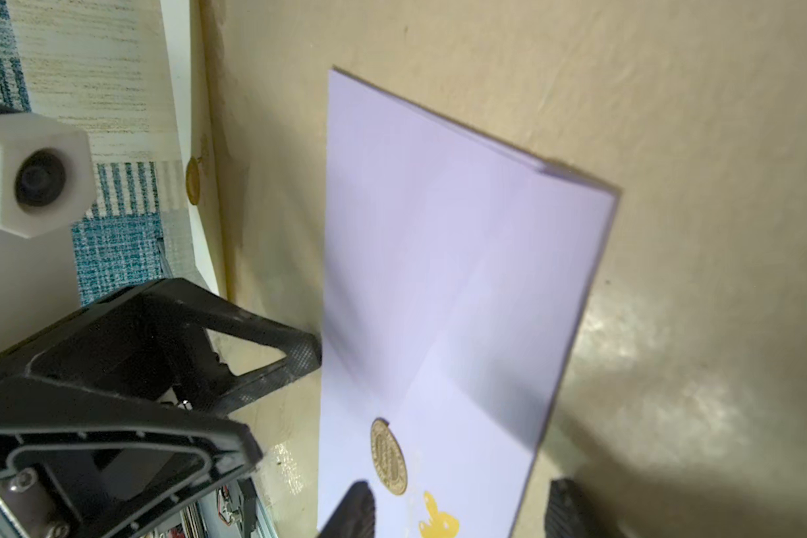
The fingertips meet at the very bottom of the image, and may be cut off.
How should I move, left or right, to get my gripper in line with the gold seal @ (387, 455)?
left

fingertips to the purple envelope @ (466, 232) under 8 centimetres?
yep

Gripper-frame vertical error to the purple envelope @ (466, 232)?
up by 46 millimetres

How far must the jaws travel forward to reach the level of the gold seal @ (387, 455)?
about 53 millimetres

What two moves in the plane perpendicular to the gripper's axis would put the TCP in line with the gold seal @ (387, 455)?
left by 28 millimetres / down by 42 millimetres

